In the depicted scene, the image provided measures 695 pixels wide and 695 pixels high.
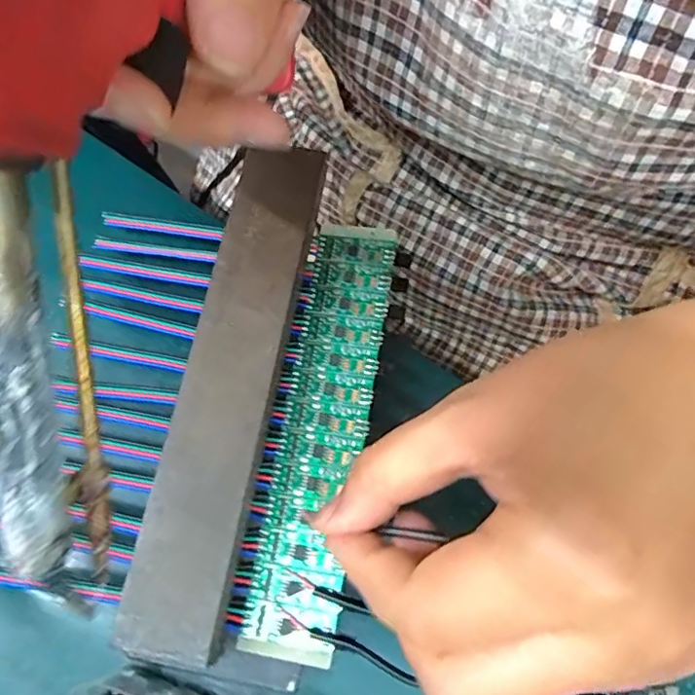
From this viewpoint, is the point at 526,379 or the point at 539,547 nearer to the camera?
the point at 539,547

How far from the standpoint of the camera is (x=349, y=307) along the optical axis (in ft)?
0.733

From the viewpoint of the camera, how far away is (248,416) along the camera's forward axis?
0.630 ft

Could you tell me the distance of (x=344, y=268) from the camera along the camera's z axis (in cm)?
23.0

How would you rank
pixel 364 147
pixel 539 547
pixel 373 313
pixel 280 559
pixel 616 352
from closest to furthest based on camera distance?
pixel 539 547 < pixel 616 352 < pixel 280 559 < pixel 373 313 < pixel 364 147

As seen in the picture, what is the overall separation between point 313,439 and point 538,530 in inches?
4.20

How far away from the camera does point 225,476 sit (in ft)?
0.608

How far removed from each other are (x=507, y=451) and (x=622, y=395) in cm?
3.1

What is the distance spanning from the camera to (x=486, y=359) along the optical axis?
12.17 inches

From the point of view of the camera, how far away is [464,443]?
0.148 meters

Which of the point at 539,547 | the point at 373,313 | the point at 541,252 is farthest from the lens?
the point at 541,252

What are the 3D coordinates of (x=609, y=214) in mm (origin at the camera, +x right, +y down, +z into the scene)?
(116, -59, 244)

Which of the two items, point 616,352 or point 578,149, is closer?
point 616,352

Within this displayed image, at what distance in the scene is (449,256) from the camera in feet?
0.861

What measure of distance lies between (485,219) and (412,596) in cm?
19.4

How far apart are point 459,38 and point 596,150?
0.057m

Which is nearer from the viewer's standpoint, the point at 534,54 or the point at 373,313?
the point at 534,54

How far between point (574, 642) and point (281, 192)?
178 millimetres

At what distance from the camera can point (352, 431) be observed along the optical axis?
0.207 meters

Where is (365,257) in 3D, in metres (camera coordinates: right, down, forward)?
(0.008, -0.038, 0.230)

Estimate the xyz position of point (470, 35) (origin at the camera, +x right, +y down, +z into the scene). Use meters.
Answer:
(0.039, -0.098, 0.173)

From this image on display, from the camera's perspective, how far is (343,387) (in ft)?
0.699

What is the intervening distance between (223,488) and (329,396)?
53 mm
